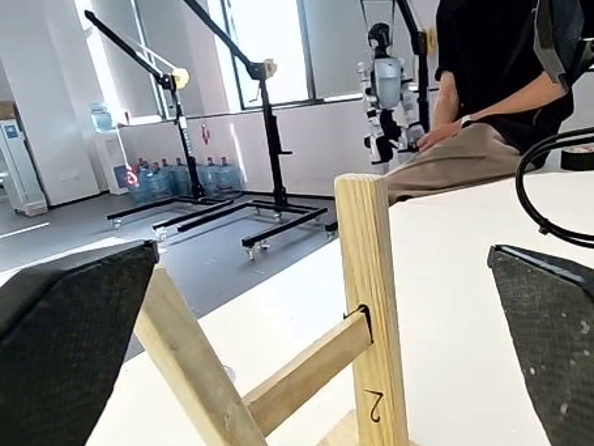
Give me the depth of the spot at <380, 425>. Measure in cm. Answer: Close to 27.9 cm.
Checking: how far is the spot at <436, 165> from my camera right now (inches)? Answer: About 39.7 in.
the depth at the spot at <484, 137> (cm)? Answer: The camera is 99.5 cm from the spot at <484, 137>.
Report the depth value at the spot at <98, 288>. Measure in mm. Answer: 79 mm.
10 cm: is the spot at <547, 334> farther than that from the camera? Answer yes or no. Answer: No.
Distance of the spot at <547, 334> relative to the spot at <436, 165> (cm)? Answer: ~100.6 cm
